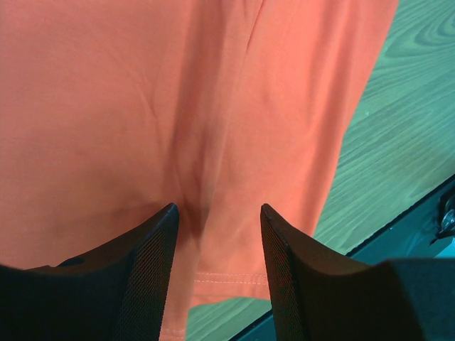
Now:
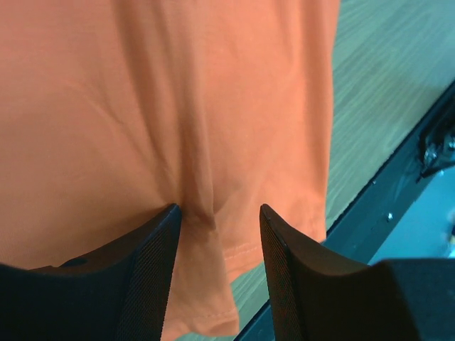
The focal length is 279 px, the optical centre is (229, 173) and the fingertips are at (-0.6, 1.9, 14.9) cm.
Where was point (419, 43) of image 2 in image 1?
[454, 111]
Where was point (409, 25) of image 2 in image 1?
[448, 93]
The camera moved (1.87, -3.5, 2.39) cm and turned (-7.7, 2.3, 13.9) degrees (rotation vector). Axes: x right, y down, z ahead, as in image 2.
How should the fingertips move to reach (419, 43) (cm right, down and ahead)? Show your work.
Match in image 1: (454, 111)
Lens distortion: small
Corrected for the turn = (454, 111) rotated by (7.7, -2.3, -13.9) degrees = (421, 20)
Shift in y = 20 - 43 = -23 px
Pixels from centre = 20 - 173 = -153 px
Depth = (focal length × move down - pixels from centre × move ahead) / shift = (279 × (-3.5) - (-153) × 2.39) / (-23) = (-976.5 - (-365.67)) / (-23) = -610.83 / (-23) = 26.6 cm
Right of the camera ≈ 18.4 cm
Down from the camera ≈ -12.5 cm
Offset = (right, down, depth) - fingertips = (18.4, -12.5, 26.6) - (-0.6, 1.9, 14.9) = (19.0, -14.4, 11.7) cm
Between the fingers? no
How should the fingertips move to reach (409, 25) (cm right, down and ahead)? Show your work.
Match in image 1: (448, 93)
Lens distortion: small
Corrected for the turn = (448, 93) rotated by (7.7, -2.3, -13.9) degrees = (413, 2)
Shift in y = 2 - 25 = -23 px
Pixels from centre = 2 - 173 = -171 px
Depth = (focal length × move down - pixels from centre × move ahead) / shift = (279 × (-3.5) - (-171) × 2.39) / (-23) = (-976.5 - (-408.69)) / (-23) = -567.81 / (-23) = 24.7 cm
Right of the camera ≈ 16.2 cm
Down from the camera ≈ -13.3 cm
Offset = (right, down, depth) - fingertips = (16.2, -13.3, 24.7) - (-0.6, 1.9, 14.9) = (16.8, -15.2, 9.8) cm
Between the fingers? no
